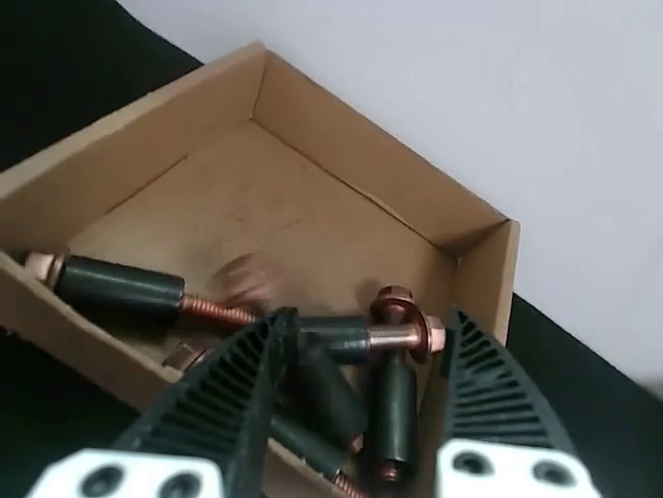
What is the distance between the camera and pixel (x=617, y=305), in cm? 26.3 cm
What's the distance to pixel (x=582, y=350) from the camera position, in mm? 271 mm
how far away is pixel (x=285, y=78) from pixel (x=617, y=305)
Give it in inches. 8.7 in
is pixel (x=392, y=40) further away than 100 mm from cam Yes
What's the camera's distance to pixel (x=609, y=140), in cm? 21.4 cm
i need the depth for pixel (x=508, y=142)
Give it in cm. 23.2 cm
